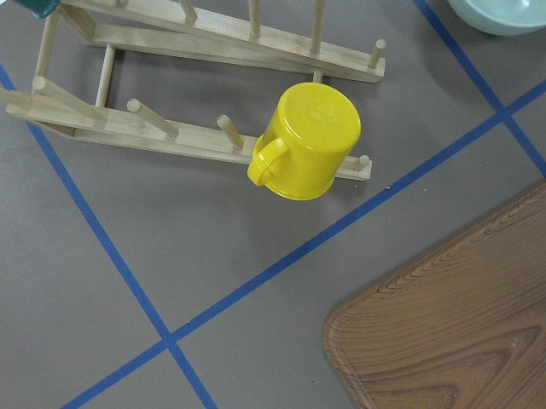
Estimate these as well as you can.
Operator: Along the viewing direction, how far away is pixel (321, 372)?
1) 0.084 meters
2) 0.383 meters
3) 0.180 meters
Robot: 2
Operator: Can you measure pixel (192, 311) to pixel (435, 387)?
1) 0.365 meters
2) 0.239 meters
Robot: 2
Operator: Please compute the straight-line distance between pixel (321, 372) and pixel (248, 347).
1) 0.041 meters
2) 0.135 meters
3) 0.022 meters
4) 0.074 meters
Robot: 4
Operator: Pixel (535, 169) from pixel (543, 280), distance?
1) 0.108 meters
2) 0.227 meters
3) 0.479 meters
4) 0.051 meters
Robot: 1
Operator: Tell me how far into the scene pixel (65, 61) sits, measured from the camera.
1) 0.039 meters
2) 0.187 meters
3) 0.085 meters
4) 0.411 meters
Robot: 4
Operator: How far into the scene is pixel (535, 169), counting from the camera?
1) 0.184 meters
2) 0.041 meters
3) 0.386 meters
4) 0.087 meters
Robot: 3
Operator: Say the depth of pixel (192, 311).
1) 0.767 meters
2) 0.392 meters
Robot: 2
